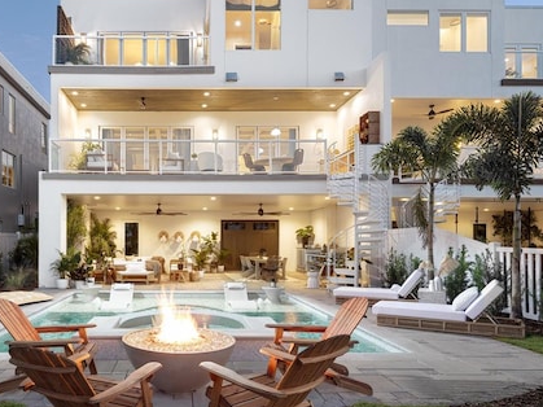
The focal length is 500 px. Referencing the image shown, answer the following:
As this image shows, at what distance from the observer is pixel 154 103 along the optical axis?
57.1 feet

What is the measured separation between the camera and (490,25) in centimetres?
1764

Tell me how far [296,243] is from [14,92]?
15439 millimetres

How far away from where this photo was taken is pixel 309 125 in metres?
19.0

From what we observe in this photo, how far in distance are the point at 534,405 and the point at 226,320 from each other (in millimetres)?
5637

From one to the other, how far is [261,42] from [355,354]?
12.9 metres

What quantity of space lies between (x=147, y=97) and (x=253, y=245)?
7288mm

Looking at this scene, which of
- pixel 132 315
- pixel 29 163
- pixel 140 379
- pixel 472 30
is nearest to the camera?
pixel 140 379

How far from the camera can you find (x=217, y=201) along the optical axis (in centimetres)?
1679

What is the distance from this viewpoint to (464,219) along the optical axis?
21.0 metres

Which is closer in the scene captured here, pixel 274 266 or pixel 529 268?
pixel 529 268

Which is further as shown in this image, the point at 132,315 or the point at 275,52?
the point at 275,52

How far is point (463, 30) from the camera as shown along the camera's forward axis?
17651 millimetres

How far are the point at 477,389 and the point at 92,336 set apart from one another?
4483mm

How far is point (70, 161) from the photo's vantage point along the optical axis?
47.1 ft

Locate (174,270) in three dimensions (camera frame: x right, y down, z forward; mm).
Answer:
(-3205, 2183, 16253)

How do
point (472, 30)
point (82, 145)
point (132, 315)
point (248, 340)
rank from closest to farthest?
1. point (248, 340)
2. point (132, 315)
3. point (82, 145)
4. point (472, 30)

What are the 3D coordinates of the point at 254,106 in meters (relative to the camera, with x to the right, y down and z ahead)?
(-0.64, -3.58, 18.27)

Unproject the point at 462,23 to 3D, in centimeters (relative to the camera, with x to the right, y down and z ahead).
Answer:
(660, -627, 1767)

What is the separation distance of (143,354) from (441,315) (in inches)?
216

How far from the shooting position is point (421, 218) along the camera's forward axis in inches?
467

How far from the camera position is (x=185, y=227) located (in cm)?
1955

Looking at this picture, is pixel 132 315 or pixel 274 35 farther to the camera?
pixel 274 35
